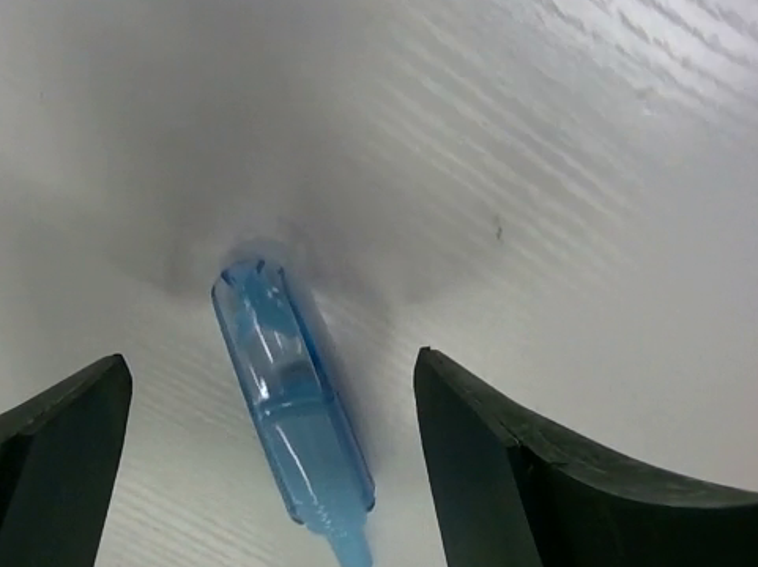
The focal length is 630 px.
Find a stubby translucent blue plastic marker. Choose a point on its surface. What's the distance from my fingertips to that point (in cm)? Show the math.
Where the fingertips would meet: pixel (271, 364), depth ≈ 14.9 cm
Stubby translucent blue plastic marker: pixel (270, 322), depth ≈ 16.1 cm
Ahead = object depth - fingertip depth = 16.1 - 14.9 = 1.2 cm
Right of the fingertips ≈ -0.1 cm
Down from the fingertips ≈ -0.9 cm
Total distance = √(ahead² + right² + down²) = √(1.2² + (-0.1)² + (-0.9)²) = 1.5 cm
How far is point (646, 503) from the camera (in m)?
0.056
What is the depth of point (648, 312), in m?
0.155
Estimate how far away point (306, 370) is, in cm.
16.5
